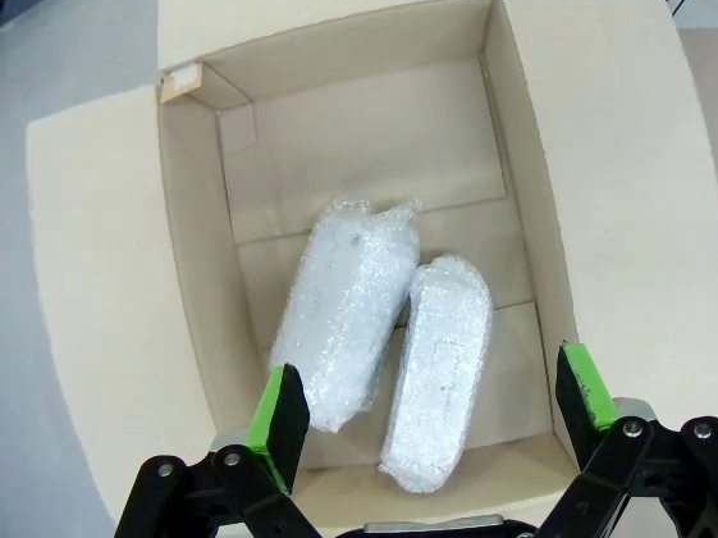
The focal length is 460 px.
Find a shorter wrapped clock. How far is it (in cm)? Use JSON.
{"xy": [439, 369], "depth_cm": 30.4}
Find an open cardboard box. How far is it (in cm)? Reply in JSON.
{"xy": [359, 115], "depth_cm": 38.3}
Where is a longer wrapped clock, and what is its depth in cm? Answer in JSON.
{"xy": [343, 314], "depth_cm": 30.6}
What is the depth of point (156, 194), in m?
0.288
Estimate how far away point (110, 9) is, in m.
1.326
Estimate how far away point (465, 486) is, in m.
0.326
